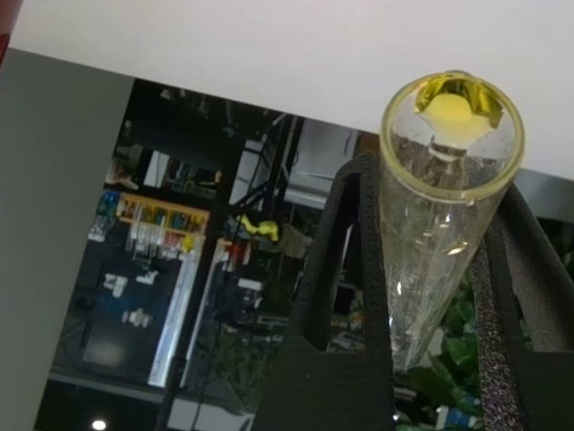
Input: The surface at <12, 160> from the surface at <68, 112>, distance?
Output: 12.8 cm
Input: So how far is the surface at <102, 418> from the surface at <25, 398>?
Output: 394.8 cm
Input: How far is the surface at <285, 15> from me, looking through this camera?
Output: 30.5 cm
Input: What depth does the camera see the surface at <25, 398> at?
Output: 83.5 cm
